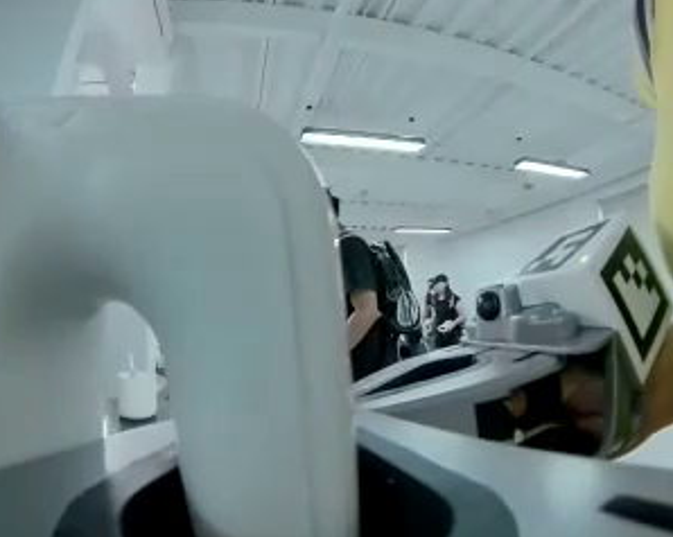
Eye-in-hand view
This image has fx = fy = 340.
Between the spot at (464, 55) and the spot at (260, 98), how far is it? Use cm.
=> 172.8
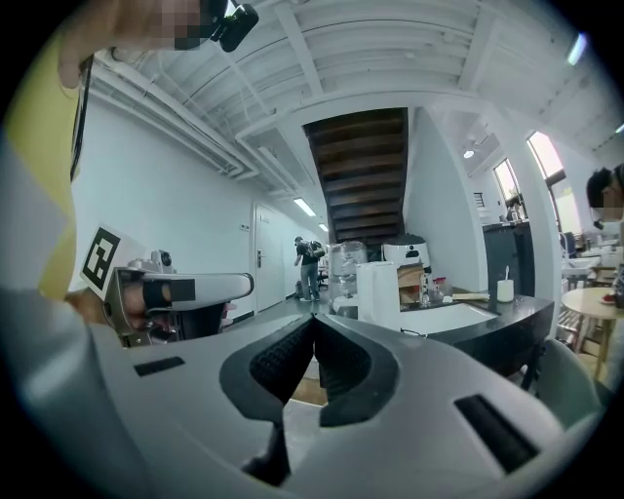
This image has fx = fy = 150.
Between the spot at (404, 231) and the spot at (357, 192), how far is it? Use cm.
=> 124.0
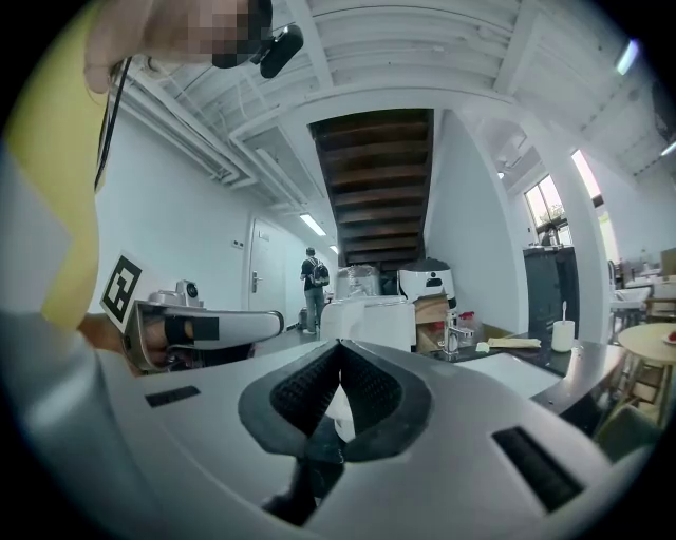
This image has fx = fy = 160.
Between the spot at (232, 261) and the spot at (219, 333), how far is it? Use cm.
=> 237.9
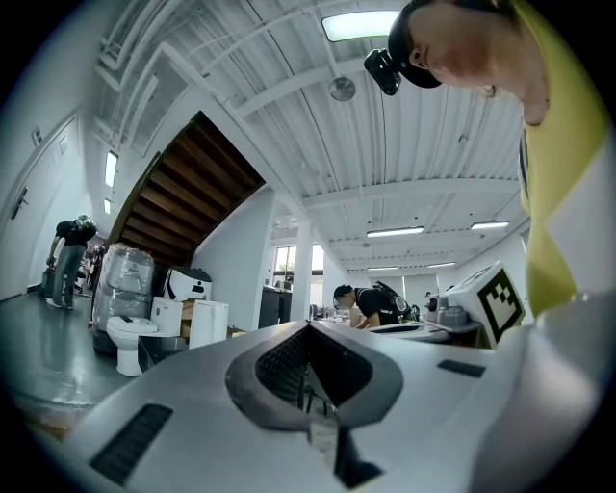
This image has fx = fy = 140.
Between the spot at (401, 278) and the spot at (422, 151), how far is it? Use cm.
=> 417.4
